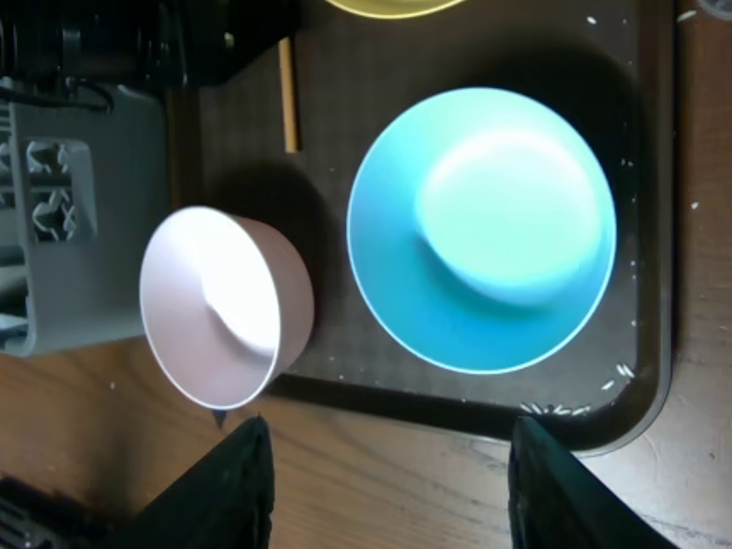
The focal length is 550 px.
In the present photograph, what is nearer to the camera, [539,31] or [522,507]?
[522,507]

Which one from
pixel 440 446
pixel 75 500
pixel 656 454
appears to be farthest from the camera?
pixel 75 500

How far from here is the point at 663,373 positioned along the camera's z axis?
0.755 ft

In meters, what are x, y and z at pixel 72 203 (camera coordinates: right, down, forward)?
(-0.188, -0.046, 0.356)

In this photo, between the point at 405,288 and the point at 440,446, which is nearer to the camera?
the point at 405,288

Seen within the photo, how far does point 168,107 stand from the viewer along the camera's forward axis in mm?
387

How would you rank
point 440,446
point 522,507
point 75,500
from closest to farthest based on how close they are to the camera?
1. point 522,507
2. point 440,446
3. point 75,500

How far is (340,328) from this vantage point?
331 mm

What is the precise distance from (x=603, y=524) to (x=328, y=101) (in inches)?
11.27

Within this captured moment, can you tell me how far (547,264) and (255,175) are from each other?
0.191 metres

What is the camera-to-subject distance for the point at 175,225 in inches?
12.99

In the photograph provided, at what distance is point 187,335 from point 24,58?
0.199m

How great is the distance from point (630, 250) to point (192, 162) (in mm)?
283

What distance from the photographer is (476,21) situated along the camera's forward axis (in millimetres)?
260

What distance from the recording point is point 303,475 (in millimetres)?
369

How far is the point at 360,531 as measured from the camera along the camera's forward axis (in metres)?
0.348

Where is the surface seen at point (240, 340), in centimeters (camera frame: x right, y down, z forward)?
(-8.5, 4.5, 37.8)

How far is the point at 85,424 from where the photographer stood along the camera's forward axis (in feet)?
1.672

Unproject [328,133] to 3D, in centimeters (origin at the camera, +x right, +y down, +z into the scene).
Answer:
(-2.1, -8.1, 31.6)

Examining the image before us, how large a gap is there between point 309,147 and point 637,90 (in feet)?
0.583

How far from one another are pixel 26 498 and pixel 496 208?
57.2 centimetres

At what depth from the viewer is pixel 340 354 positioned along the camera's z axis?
0.333 meters

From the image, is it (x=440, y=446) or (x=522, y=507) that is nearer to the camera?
(x=522, y=507)
